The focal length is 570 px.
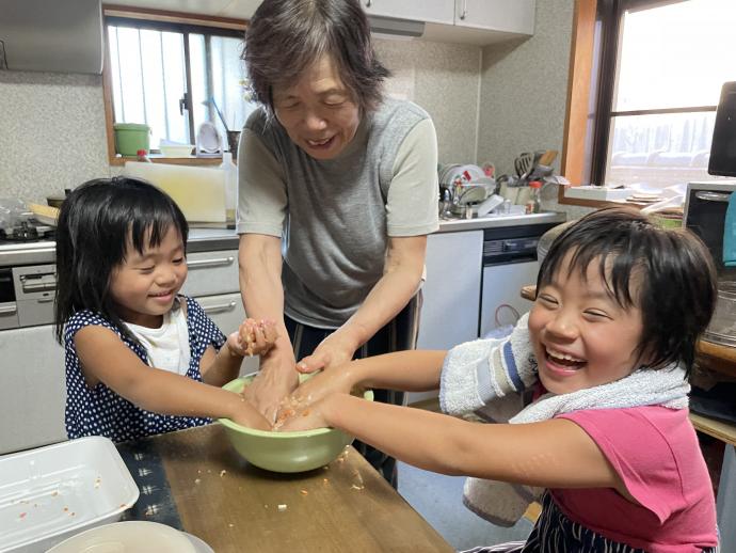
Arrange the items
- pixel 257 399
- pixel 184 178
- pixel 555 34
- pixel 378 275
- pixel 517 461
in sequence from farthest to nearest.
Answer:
pixel 555 34 → pixel 184 178 → pixel 378 275 → pixel 257 399 → pixel 517 461

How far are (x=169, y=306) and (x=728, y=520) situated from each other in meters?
1.51

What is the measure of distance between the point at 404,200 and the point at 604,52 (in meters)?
2.26

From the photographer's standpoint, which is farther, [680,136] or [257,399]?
[680,136]

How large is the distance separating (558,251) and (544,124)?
2.49 metres

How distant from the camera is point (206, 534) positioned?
0.72 meters

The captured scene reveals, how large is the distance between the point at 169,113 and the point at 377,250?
1.80 metres

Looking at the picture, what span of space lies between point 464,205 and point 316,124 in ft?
6.25

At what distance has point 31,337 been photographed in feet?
6.64

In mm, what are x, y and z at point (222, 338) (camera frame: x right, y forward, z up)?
(-335, 1308, -143)

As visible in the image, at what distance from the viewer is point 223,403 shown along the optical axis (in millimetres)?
882

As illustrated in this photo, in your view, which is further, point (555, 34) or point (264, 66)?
point (555, 34)

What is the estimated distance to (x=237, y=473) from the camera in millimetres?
859

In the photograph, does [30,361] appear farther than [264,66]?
Yes

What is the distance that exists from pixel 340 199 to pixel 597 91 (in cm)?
225

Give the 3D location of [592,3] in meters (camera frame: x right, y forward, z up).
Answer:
(1.13, 2.86, 1.37)

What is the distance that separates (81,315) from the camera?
1046 millimetres

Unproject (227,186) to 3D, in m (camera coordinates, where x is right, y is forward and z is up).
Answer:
(-0.62, 2.51, 0.40)

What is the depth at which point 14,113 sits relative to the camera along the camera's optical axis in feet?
7.71

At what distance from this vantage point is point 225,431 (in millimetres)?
979

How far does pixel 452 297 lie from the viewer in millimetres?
2812

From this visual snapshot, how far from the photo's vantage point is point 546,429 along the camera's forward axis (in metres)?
0.74

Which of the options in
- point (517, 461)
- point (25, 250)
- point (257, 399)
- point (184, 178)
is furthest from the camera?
point (184, 178)
